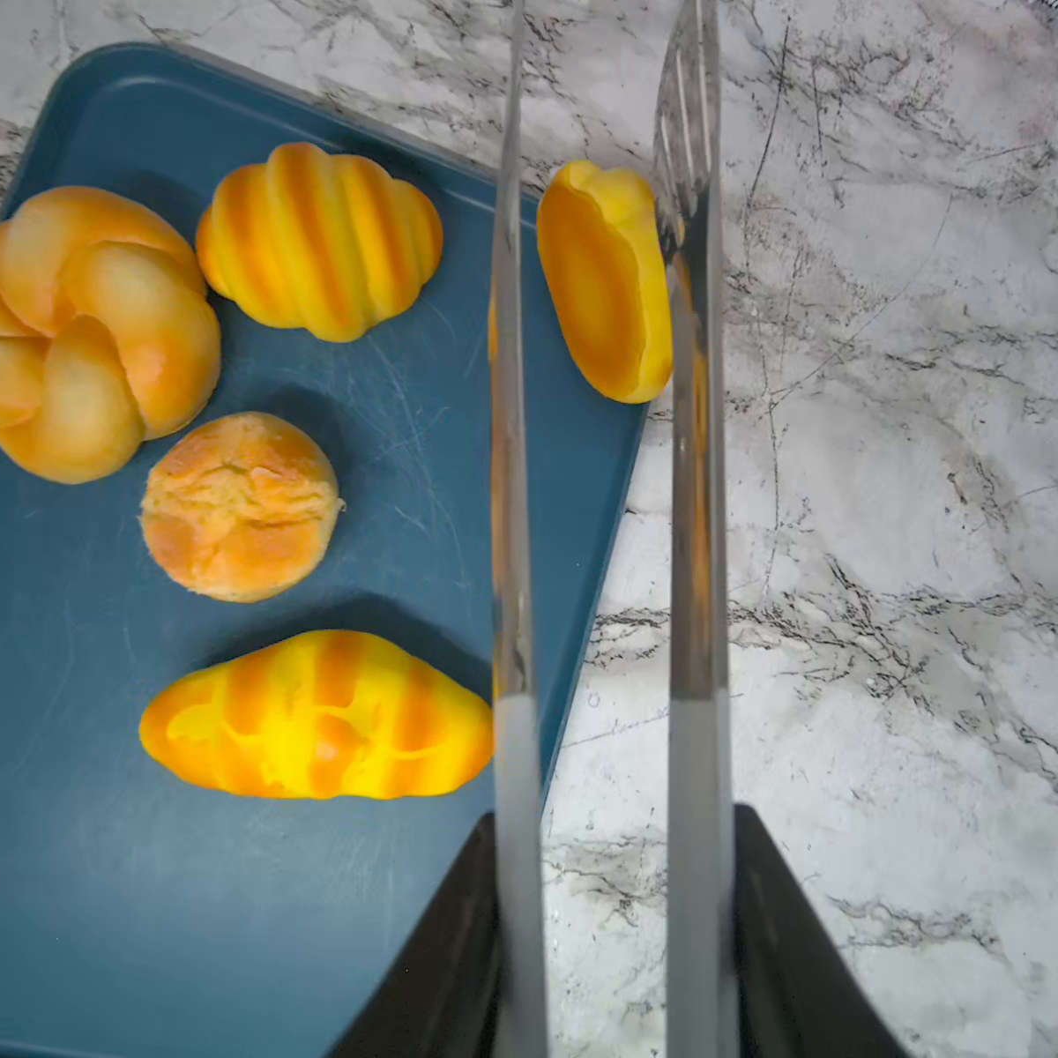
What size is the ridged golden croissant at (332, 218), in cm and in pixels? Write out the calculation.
Physical size ≈ 7.3 cm
Endpoints: (267, 324), (369, 160)
Size in the image = √((369 - 267)² + (324 - 160)²) = 193 px
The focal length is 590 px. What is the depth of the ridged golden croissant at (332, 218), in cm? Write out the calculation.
Depth = focal length · physical size / size in the image = 590 · 7.3 / 193 = 22.3 cm
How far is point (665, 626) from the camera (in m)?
0.290
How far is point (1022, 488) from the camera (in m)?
0.334
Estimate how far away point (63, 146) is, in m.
0.246
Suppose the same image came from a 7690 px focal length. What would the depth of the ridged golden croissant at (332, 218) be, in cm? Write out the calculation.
Depth = focal length · physical size / size in the image = 7690 · 7.3 / 193 = 290.9 cm
